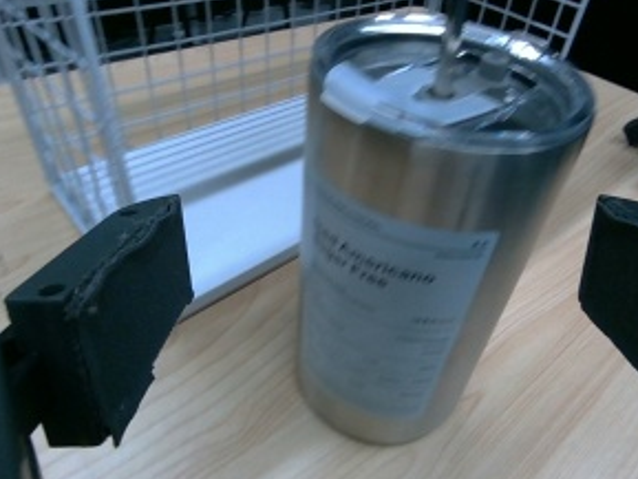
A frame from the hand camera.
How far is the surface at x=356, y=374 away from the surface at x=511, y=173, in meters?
0.105
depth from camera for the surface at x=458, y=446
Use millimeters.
224
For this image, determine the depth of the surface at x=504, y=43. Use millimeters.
177
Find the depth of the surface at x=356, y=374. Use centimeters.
19.4
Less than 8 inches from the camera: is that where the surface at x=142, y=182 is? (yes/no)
no
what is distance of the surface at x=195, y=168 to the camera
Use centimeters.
35.7
